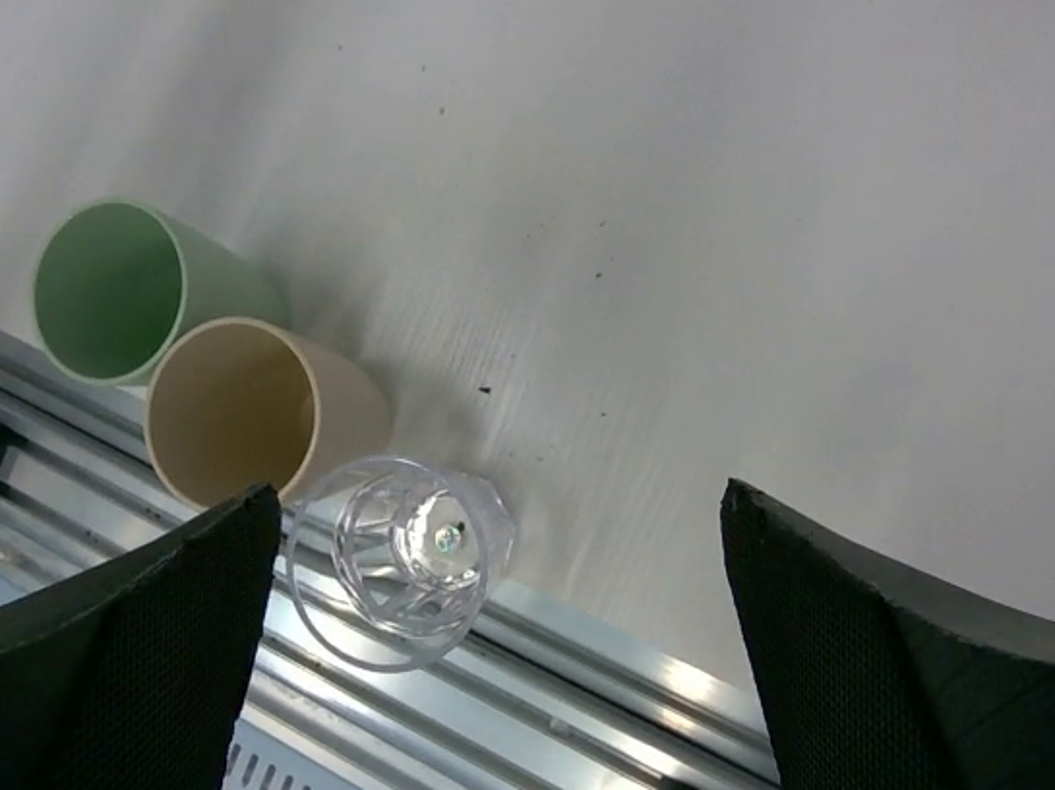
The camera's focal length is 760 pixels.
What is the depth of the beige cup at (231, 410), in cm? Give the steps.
True size ≈ 10.8 cm
Edges: (147, 415), (386, 403)
Apparent size = √((386 − 147)² + (415 − 403)²) = 239 px
Depth = focal length × true size / apparent size = 760 × 10.8 / 239 = 34.3 cm
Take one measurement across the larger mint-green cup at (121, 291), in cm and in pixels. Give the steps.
True size ≈ 8.4 cm
Edges: (37, 328), (225, 248)
Apparent size = √((225 − 37)² + (328 − 248)²) = 204 px
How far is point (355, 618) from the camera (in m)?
0.391
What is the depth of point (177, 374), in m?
0.305
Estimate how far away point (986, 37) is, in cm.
33.5
